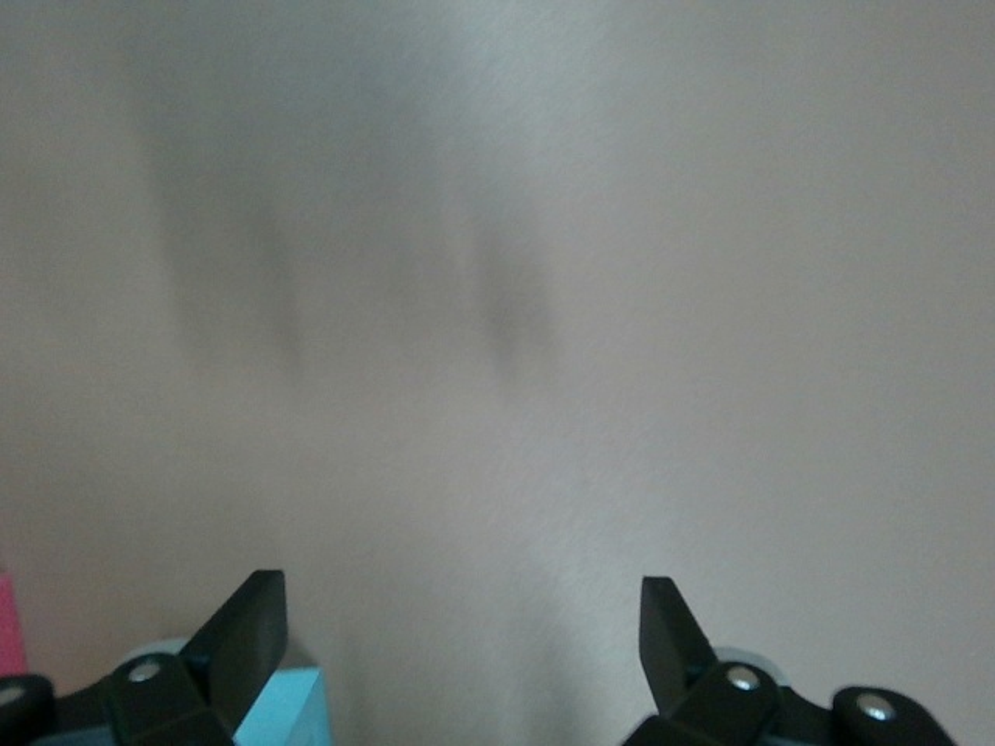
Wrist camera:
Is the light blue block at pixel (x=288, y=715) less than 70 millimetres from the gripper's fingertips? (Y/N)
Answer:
N.
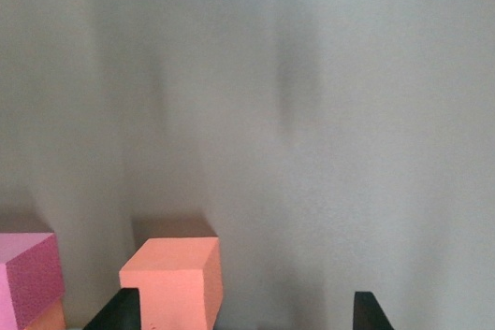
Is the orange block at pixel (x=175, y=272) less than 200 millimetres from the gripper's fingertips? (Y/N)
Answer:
Y.
